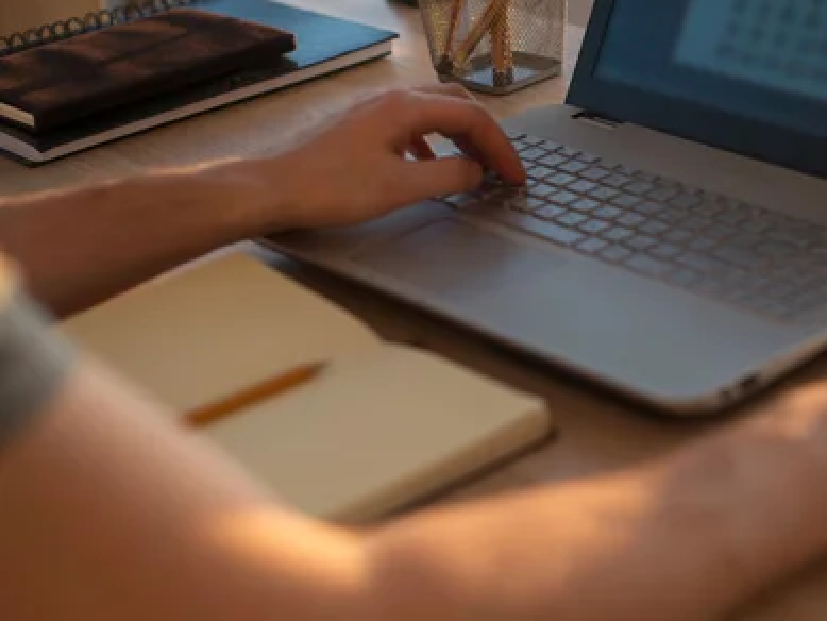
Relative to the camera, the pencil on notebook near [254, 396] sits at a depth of 1.3m.
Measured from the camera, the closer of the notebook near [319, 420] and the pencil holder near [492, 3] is the notebook.
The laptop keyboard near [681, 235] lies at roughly 1.5m from the camera.
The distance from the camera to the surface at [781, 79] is 1.5m.
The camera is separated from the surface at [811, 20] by 1.5m.
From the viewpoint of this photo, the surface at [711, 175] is 1.5m away.
